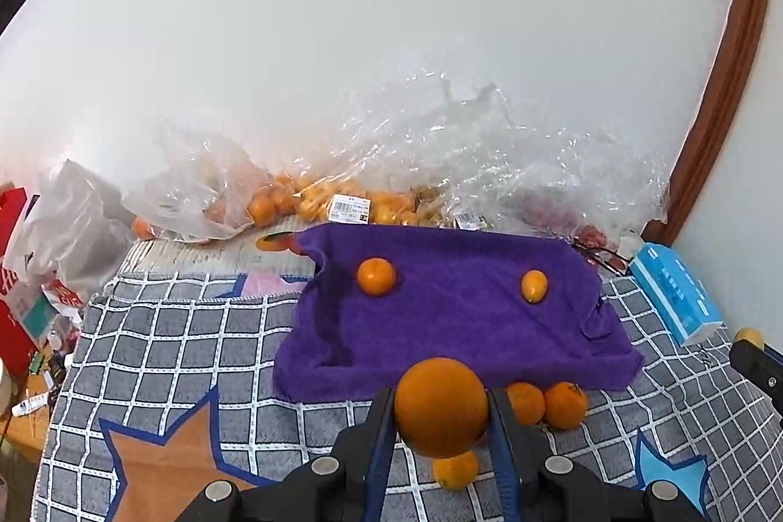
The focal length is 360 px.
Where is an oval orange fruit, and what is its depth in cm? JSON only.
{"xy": [440, 400], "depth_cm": 10.2}
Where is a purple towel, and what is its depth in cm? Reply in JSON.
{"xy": [453, 303], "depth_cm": 39.3}
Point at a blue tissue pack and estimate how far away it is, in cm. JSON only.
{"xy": [677, 295], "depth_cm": 42.3}
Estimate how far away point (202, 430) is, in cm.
22.8
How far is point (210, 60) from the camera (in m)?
0.326
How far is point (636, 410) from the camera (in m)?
0.328
